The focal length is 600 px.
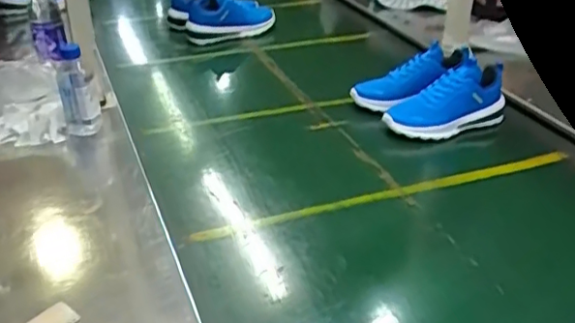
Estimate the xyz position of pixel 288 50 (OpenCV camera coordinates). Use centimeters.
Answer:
(0.3, -26.5, 143.2)

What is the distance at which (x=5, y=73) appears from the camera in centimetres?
108.5

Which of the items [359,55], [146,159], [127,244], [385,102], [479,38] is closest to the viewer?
[127,244]

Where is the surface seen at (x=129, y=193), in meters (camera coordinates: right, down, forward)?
(-0.242, 0.050, 0.918)

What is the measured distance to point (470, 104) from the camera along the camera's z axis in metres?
1.09

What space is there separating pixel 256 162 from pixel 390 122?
265 millimetres

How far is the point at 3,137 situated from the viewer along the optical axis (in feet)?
3.42

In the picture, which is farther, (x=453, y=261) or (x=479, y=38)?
(x=479, y=38)

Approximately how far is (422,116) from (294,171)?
0.27 metres

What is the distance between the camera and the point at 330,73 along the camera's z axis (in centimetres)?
162.0

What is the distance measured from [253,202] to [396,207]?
22.2 centimetres

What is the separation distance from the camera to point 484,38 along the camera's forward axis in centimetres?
141.0

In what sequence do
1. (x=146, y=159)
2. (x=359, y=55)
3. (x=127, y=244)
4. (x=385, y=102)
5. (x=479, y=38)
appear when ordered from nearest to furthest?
1. (x=127, y=244)
2. (x=146, y=159)
3. (x=385, y=102)
4. (x=479, y=38)
5. (x=359, y=55)

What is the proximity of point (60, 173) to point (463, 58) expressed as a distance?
2.542 ft

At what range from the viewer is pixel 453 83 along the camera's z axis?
1100 mm

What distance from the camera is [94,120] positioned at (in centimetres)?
103.4

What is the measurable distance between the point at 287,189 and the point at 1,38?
1.08 metres

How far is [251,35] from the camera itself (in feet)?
4.91

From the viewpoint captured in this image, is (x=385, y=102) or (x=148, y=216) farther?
(x=385, y=102)

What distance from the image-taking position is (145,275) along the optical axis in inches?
30.29

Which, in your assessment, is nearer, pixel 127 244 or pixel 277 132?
pixel 127 244

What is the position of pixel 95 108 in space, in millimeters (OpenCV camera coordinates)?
(-330, -91, 1030)

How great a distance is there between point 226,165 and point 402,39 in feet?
2.87
